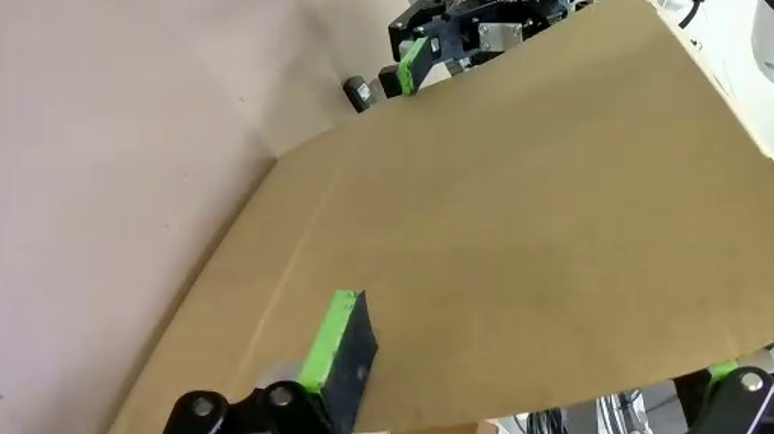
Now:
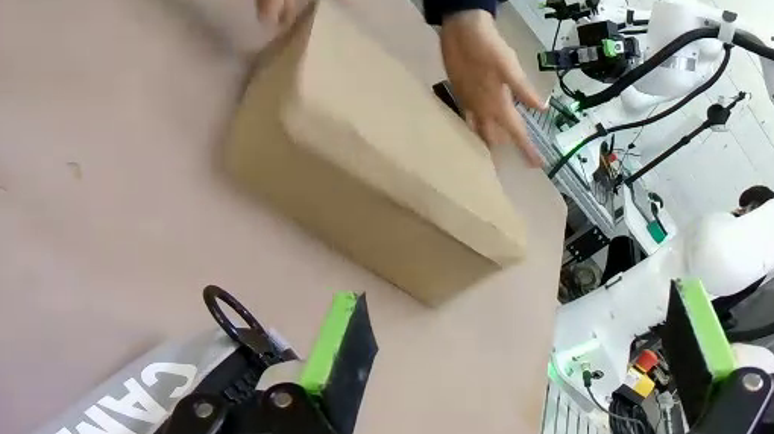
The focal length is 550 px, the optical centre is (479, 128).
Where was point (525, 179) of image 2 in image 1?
hidden
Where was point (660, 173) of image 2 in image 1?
hidden
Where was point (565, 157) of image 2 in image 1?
hidden
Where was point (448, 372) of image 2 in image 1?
out of view
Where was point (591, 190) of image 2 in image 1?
hidden
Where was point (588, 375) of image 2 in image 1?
hidden
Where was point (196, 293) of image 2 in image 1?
out of view
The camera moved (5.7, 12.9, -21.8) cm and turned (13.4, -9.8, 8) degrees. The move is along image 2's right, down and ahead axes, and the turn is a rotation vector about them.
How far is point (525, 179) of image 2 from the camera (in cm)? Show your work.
Match in image 1: hidden, so can't triangulate
Estimated depth ≈ 91.6 cm
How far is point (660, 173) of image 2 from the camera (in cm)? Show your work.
Match in image 1: hidden, so can't triangulate
Estimated depth ≈ 344.3 cm
